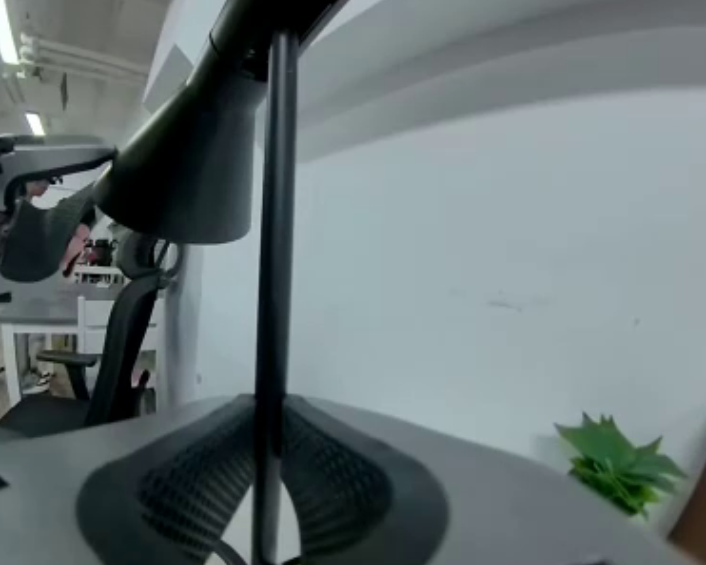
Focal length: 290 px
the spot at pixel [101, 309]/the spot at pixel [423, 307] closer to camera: The spot at pixel [423, 307].
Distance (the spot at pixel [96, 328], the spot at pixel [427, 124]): 122.2 centimeters.
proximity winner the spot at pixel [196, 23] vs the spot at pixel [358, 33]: The spot at pixel [358, 33].
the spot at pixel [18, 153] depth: 9.4 centimeters.
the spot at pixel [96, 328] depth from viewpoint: 79.8 centimeters.
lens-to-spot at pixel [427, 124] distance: 46.7 centimeters.
